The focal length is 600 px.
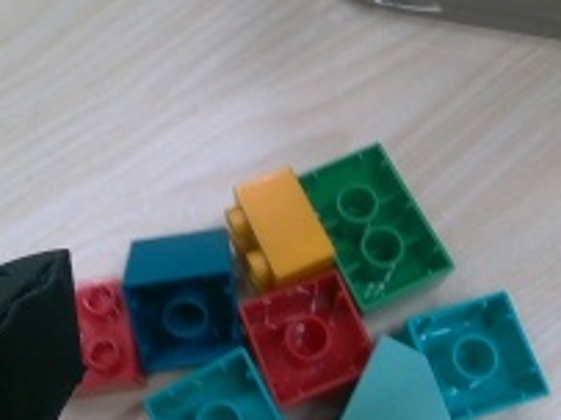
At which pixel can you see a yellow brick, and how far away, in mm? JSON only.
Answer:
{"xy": [283, 225], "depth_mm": 175}

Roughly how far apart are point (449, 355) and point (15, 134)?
0.17 metres

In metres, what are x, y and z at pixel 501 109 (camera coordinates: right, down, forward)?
(0.084, -0.038, 0.230)

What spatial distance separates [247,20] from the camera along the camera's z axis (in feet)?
0.81

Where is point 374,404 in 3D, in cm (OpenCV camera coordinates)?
(2.5, 5.1, 15.5)

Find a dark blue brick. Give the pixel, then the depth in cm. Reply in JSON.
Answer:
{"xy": [181, 297], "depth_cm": 17.4}

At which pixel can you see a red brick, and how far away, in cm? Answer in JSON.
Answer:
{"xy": [305, 335], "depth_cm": 17.4}

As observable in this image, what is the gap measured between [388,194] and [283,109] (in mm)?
59

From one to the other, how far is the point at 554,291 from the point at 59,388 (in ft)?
0.55

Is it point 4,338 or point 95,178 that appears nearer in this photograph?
point 4,338

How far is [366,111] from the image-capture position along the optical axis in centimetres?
22.9

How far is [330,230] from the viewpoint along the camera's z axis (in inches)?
7.54

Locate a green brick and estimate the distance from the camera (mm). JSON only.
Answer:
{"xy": [374, 225], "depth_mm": 193}

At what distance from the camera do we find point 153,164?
220 millimetres

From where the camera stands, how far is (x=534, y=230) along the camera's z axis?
20.8 centimetres

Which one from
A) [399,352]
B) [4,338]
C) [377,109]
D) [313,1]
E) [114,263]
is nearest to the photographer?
[4,338]

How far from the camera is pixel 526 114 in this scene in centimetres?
22.9

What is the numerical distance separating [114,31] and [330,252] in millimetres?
138

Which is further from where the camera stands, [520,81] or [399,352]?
[520,81]

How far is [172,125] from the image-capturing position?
0.23 metres

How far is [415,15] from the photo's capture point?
248mm
